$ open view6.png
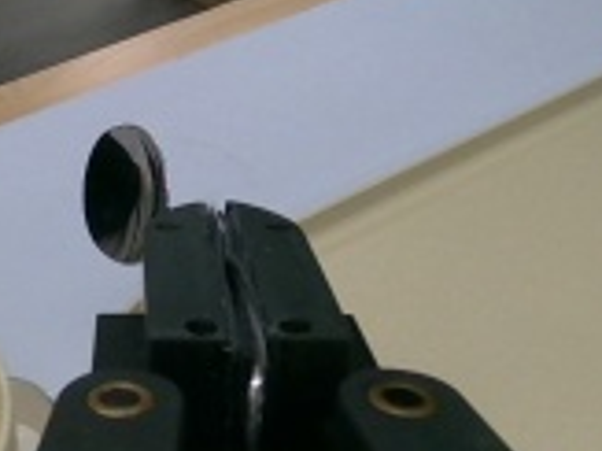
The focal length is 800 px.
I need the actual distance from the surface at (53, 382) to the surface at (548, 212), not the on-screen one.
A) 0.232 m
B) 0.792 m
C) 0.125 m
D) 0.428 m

A)

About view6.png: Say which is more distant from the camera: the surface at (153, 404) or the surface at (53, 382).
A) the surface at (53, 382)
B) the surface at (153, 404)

A)

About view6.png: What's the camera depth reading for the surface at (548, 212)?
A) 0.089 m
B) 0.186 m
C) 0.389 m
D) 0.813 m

C)

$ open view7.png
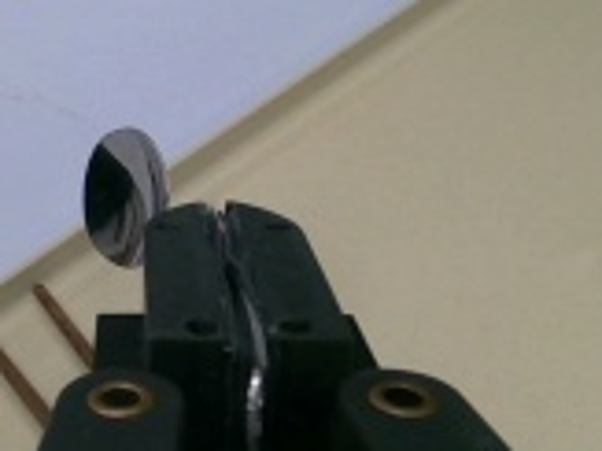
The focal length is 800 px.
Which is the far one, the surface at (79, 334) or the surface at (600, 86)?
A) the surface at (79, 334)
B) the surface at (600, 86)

B)

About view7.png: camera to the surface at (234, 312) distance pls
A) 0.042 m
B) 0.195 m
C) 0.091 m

C)

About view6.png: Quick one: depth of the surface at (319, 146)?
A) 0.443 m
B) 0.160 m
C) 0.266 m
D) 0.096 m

A)

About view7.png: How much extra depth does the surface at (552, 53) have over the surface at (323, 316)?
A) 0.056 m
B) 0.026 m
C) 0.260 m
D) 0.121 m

C)

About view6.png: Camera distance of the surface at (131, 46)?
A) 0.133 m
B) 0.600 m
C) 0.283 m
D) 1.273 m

B)

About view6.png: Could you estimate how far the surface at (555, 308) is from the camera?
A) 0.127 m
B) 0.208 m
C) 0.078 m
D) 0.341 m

D)

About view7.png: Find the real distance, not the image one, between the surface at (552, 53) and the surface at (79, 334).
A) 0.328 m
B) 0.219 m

B)

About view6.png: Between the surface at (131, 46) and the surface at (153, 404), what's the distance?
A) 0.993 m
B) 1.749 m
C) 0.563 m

C)

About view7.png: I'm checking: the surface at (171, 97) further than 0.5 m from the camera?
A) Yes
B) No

B)

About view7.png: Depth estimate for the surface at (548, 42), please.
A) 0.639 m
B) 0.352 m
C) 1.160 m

B)

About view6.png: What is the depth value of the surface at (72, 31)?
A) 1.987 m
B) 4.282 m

A)

